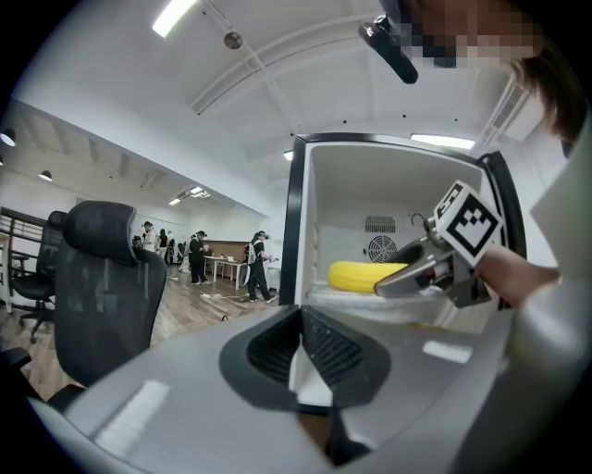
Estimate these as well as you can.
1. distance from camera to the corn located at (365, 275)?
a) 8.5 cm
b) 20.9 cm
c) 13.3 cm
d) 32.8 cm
b)
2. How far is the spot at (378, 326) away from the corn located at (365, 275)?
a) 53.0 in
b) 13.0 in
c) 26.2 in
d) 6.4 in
d)
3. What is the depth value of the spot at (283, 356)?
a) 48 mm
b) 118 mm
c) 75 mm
c)
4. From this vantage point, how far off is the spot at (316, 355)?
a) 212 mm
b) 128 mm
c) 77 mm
c)
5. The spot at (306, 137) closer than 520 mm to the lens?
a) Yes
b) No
a)
